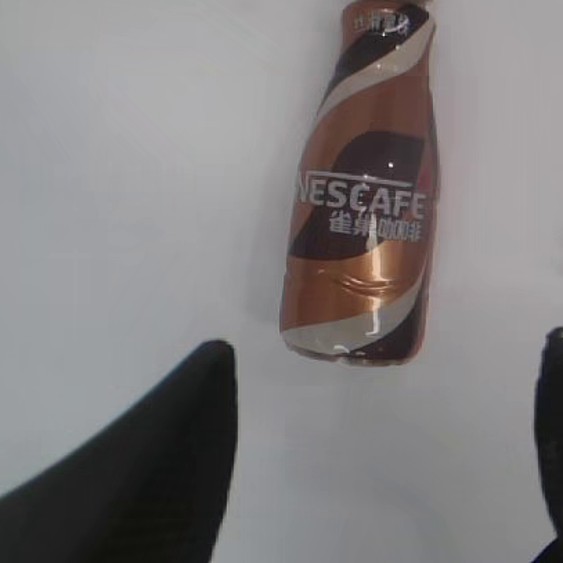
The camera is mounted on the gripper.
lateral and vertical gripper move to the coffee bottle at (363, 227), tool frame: 0.7 cm to the left, then 2.2 cm down.
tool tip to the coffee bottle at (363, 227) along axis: 12.5 cm.
